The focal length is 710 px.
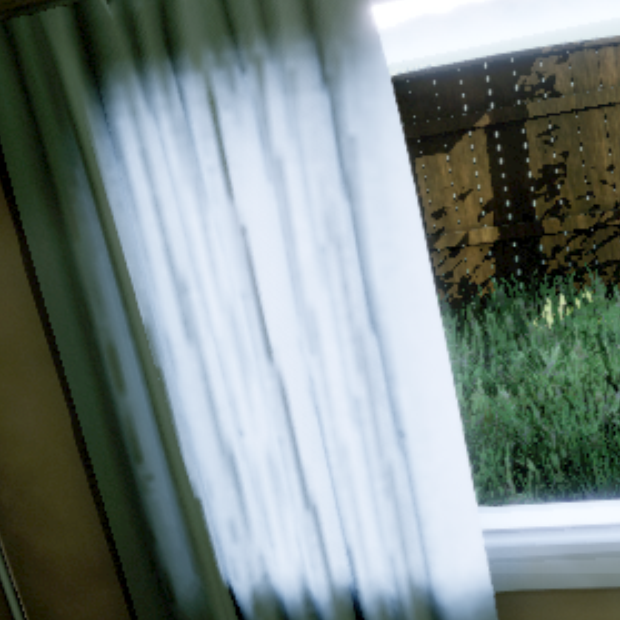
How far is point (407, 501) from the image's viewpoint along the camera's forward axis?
1.57 metres

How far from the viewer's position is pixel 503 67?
5.61 meters

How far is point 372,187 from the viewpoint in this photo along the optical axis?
132 centimetres

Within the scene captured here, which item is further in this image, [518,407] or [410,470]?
[518,407]

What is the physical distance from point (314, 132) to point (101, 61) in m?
0.44

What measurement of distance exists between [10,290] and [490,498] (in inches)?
123

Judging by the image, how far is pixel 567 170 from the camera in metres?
5.82

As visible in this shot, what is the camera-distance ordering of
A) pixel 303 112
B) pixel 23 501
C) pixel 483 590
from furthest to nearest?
pixel 23 501 > pixel 483 590 > pixel 303 112

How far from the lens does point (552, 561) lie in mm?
1593

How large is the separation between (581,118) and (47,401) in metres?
5.15

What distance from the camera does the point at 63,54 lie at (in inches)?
53.5

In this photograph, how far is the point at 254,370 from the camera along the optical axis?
1.53m

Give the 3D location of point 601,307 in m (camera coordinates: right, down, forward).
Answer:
(2.38, -0.05, 5.74)

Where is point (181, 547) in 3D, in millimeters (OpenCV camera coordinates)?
(-285, 522, 1739)

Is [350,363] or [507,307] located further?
[507,307]

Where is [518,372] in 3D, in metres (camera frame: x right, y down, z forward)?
(1.47, 0.40, 5.02)

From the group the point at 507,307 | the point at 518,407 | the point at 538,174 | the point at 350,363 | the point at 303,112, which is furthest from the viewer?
the point at 507,307

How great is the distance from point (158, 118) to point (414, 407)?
76cm

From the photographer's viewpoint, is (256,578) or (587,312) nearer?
(256,578)

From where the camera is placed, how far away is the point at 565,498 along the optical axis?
148 inches

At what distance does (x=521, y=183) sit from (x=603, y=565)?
4838 millimetres

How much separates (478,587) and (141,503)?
76 centimetres

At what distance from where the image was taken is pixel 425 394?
1.46m
